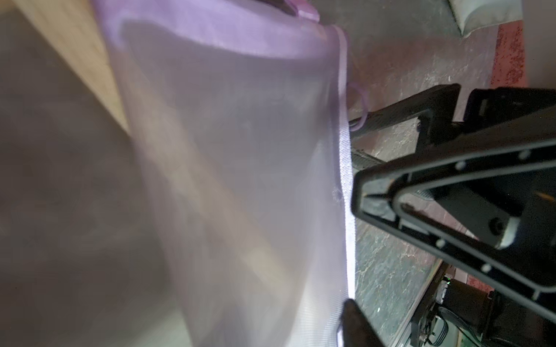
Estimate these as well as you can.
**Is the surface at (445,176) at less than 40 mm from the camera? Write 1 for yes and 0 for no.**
0

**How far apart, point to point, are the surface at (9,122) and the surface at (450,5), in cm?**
It's about 34.3 cm.

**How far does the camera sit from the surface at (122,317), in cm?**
Estimated at 8.9 cm.

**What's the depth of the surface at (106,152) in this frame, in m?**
0.076 m, roughly.

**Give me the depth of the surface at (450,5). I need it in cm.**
Estimated at 24.8 cm.

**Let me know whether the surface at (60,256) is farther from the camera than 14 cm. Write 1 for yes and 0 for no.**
0

